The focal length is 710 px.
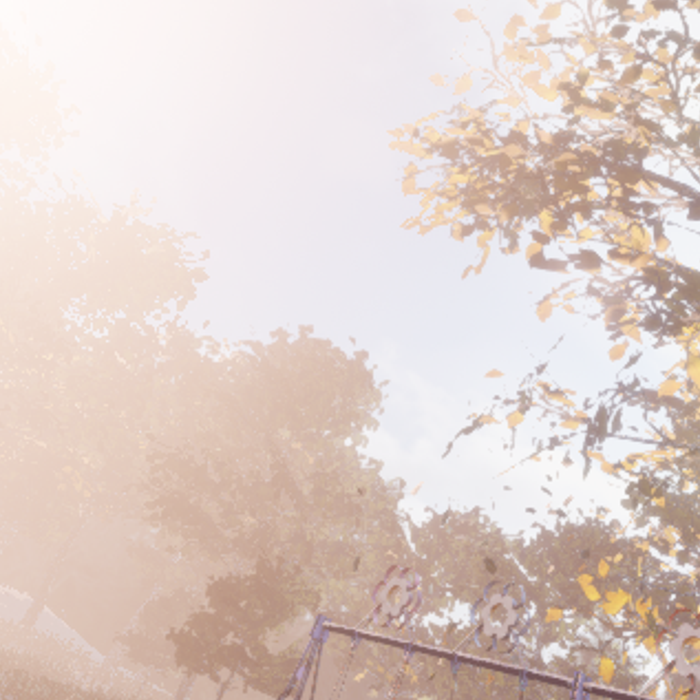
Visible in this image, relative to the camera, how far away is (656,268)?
21.7 m

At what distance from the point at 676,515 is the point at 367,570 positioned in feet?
84.0

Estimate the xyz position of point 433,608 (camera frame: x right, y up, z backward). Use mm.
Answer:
(7763, -21210, -64938)

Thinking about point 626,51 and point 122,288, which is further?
point 122,288

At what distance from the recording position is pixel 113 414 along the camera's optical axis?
67137mm

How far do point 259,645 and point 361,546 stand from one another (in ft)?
52.1

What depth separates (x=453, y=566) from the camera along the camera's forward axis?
60.1 meters

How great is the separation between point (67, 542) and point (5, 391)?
28.4 metres

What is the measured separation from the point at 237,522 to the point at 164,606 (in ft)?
45.2

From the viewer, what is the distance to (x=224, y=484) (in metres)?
51.5

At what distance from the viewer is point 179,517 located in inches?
2179

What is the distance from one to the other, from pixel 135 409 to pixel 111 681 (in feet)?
79.3

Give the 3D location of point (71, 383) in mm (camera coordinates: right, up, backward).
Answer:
(-21750, -1842, -62656)

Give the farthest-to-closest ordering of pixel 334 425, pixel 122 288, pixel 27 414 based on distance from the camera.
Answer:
pixel 122 288 → pixel 27 414 → pixel 334 425

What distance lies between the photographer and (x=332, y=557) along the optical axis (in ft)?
178

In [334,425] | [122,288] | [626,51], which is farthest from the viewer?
[122,288]

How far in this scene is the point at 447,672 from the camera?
51.6 metres

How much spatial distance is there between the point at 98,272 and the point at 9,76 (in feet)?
61.2

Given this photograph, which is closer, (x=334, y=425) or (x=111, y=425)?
(x=334, y=425)

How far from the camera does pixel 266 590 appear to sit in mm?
39440

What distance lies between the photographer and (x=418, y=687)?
2187 inches

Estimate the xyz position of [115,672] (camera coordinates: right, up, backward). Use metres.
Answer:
(-20.66, -28.63, -76.88)
